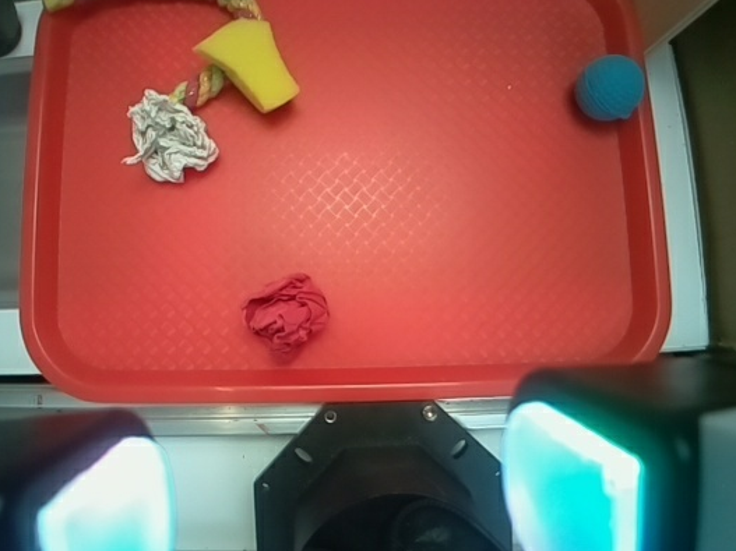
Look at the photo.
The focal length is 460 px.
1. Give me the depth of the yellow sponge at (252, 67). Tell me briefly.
Approximately 26.7 centimetres.
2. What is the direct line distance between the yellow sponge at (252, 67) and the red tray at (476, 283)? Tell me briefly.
Roughly 19.2 centimetres.
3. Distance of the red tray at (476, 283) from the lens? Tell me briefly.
29.9 centimetres, roughly.
